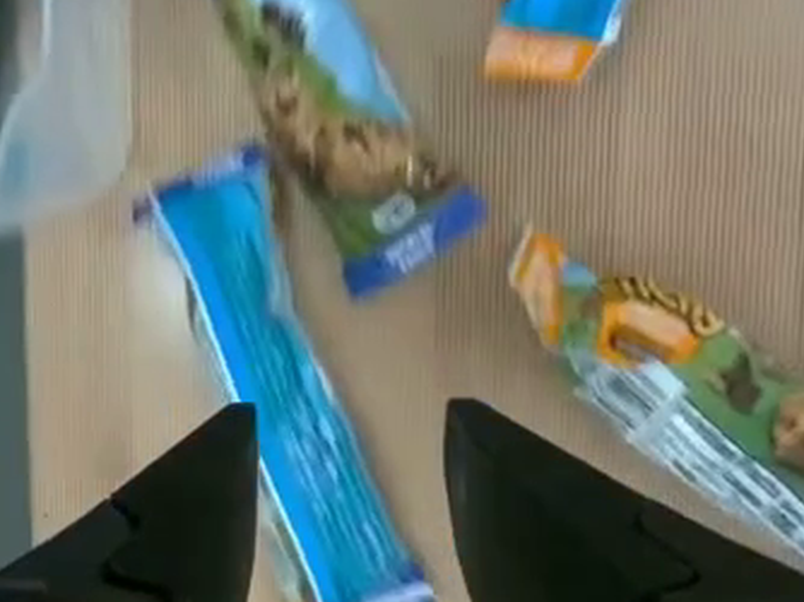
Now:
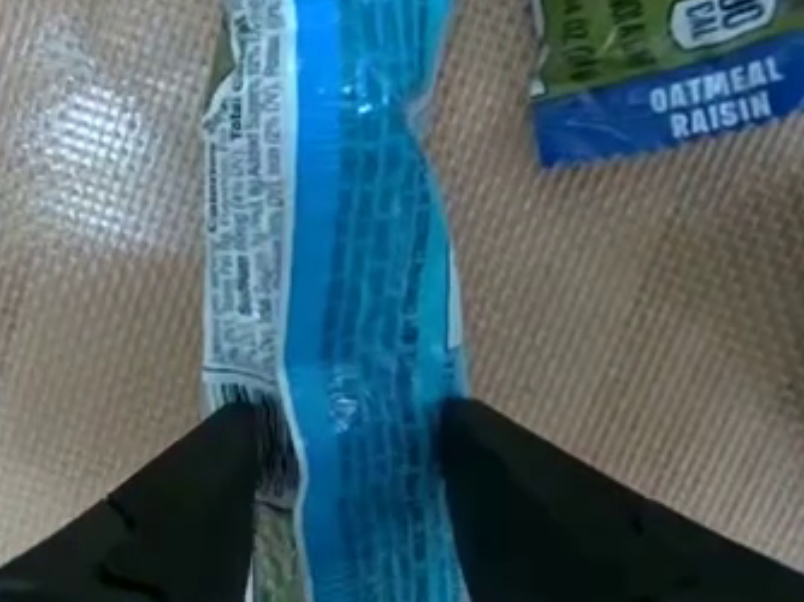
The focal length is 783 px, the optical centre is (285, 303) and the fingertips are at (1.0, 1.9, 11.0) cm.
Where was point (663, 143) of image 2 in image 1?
[402, 275]
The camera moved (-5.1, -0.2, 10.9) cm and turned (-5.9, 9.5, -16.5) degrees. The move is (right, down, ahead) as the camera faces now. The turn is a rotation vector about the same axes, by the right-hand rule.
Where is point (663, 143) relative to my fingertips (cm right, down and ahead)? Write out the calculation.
In image 1: (402, 275)
Lens distortion: small
Corrected for the turn = (402, 275) rotated by (5.9, -9.5, 16.5) degrees = (288, 211)
Parallax in x = 288 − 663 = -375 px
Pixels from centre = 288 − 285 = 3 px
Depth = (focal length × move right − pixels from centre × move ahead) / parallax = (783 × (-5.1) − 3 × 10.9) / (-375) = (-3993.3 − 32.7) / (-375) = -4026 / (-375) = 10.7 cm
Right of the camera = (x − centre x) × depth / focal length = (663 − 285) × 10.7 / 783 = 5.2 cm
Down from the camera = (y − centre y) × depth / focal length = (143 − 303) × 10.7 / 783 = -2.2 cm
Offset = (right, down, depth) − fingertips = (5.2, -2.2, 10.7) − (1.0, 1.9, 11.0) = (4.2, -4.1, -0.3) cm
Would closing now pinch that exact spot? no
